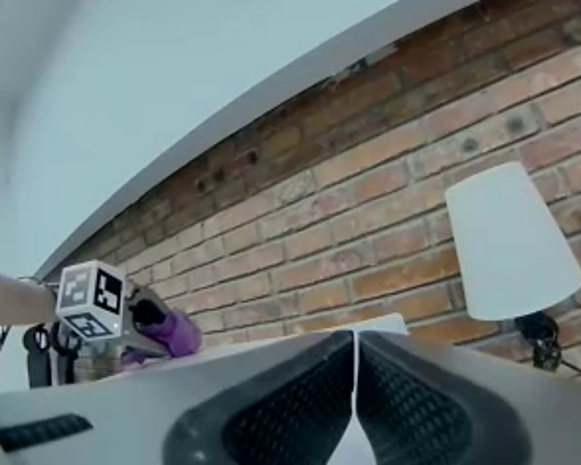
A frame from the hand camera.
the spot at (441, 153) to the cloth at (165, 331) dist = 55.1 centimeters
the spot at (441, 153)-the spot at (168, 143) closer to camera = the spot at (441, 153)
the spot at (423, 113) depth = 46.8 centimeters
